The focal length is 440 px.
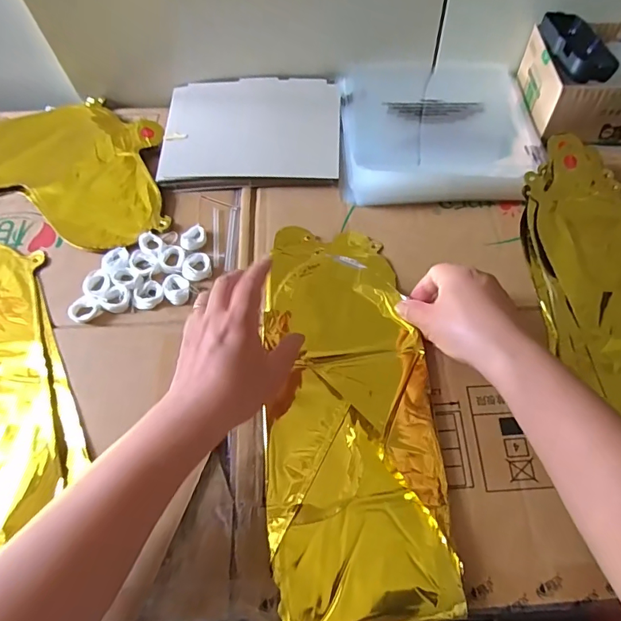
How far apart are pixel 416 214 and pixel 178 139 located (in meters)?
0.296

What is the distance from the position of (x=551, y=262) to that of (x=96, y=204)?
0.489m

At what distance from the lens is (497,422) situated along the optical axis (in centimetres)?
36.7

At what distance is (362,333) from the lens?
0.412 metres

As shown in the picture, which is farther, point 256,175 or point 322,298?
point 256,175

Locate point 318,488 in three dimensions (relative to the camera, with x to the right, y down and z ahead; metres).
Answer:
(0.008, 0.147, 0.352)

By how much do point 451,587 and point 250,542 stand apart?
155 millimetres

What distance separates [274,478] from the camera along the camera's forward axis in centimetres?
35.8

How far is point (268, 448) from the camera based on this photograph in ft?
1.210

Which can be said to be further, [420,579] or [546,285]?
[546,285]

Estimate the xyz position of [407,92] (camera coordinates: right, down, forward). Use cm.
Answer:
(13.0, -28.5, 60.1)

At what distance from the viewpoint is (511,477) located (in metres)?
0.344

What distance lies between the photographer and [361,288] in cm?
43.1

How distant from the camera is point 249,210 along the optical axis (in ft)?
1.674

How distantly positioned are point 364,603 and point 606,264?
1.266 ft

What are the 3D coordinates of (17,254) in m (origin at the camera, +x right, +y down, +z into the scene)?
(-0.304, -0.056, 0.492)

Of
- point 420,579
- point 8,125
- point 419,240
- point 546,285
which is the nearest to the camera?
point 420,579

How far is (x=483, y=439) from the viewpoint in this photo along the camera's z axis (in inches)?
14.23

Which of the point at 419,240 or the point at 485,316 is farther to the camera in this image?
the point at 419,240

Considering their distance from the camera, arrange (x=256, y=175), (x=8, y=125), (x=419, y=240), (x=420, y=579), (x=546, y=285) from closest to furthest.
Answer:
(x=420, y=579), (x=546, y=285), (x=419, y=240), (x=256, y=175), (x=8, y=125)

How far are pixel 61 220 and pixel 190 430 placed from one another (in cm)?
33.8

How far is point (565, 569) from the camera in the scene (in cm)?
30.9

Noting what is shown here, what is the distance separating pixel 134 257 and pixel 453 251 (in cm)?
33.0
